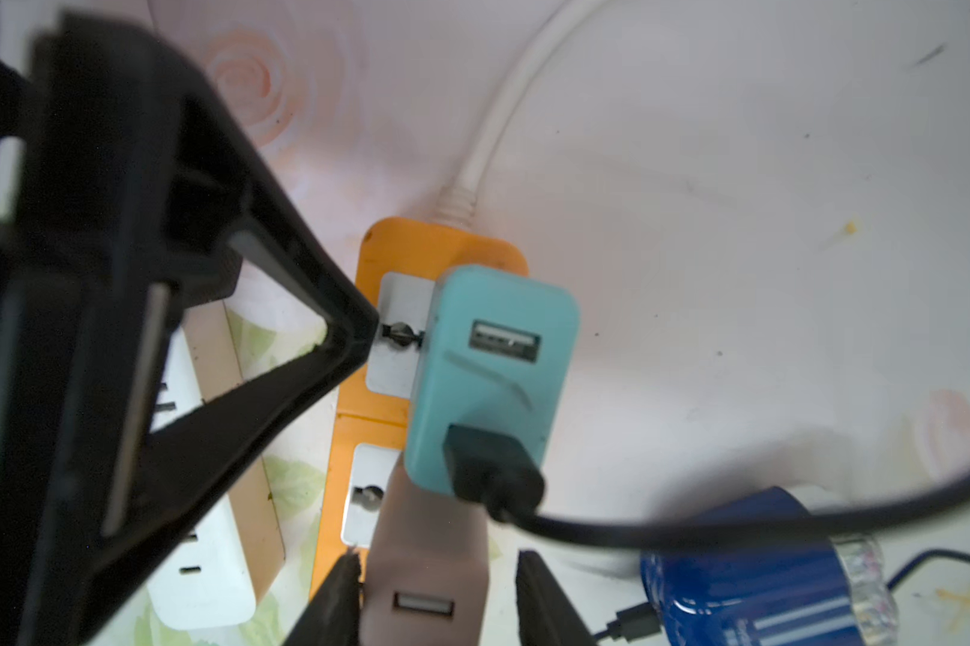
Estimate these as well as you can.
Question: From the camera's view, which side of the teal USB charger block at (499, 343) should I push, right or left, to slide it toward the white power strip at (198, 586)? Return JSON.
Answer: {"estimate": "right"}

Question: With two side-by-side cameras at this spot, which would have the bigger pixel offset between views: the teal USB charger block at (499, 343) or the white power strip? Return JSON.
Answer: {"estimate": "the teal USB charger block"}

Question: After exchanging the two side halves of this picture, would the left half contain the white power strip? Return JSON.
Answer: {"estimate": "no"}

